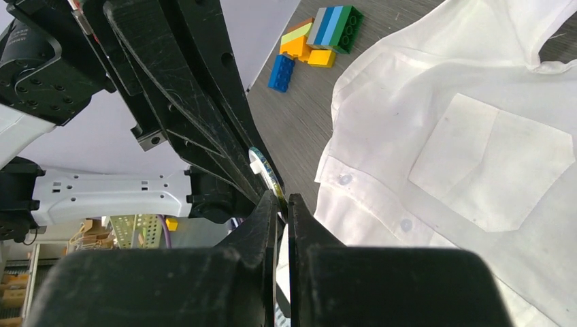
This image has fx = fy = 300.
Compute the depth of the surface at column 554, row 166 in camera coordinates. Use m. Just the number. Answer: 0.26
Let me know the depth of the surface at column 384, row 185. Use m. Just the number. Answer: 0.28
Depth of the surface at column 438, row 245 from the viewer, in m? Just the number. Answer: 0.31
Quick one: the surface at column 274, row 28 nearer the lens than the surface at column 436, row 120? Reply YES or NO. Answer: NO
Can you tell if the surface at column 38, row 223 is more than 0.3 m away from the camera? Reply YES or NO. Answer: YES
Measure the surface at column 436, row 120 to the surface at column 38, row 223, straight line. Use m. Just the number. Answer: 0.50
I'd like the distance from the camera to the surface at column 58, row 16. Use m. Just the number. Answer: 0.21
How much distance lies between the surface at column 384, row 185 and the surface at column 554, row 166, point to point, in m? Just the number. Answer: 0.15
